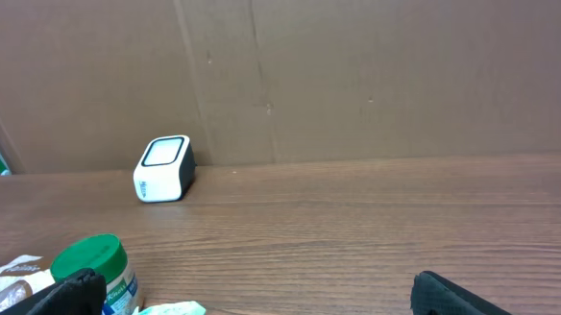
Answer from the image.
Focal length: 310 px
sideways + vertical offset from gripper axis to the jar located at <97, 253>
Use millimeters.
167 millimeters left, then 131 millimeters down

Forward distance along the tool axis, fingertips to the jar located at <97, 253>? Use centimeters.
About 17.4 centimeters

